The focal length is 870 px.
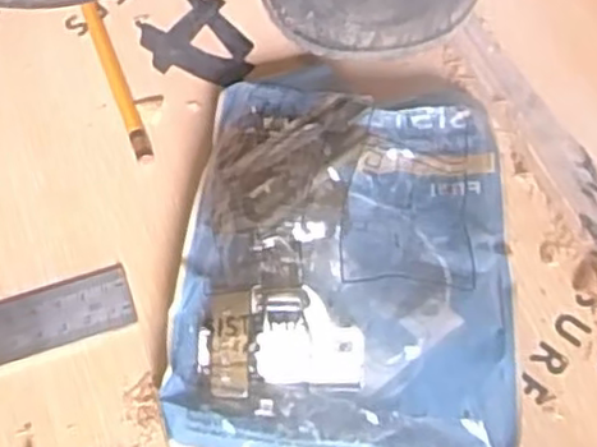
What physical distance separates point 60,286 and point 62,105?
0.09m

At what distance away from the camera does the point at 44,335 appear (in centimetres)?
34.6

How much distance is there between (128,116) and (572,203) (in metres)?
0.20

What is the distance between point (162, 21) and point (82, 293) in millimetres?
143

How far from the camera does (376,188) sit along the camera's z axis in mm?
360

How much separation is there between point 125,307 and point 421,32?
17.3 centimetres

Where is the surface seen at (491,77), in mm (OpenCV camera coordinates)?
(89, -68, 407)

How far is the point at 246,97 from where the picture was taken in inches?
14.85

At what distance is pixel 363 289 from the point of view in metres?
0.34

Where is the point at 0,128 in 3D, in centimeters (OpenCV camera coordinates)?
(-13.4, -4.3, 38.3)

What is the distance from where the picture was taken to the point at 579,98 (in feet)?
1.33

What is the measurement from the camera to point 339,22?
38.3 cm

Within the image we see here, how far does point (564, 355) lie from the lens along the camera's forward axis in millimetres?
356

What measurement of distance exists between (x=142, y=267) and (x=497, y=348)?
143mm

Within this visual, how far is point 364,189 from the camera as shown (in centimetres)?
36.2

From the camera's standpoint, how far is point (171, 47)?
409mm

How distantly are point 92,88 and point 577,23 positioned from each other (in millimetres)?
233

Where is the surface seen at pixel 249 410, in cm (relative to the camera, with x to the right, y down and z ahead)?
(-1.8, 6.7, 32.5)
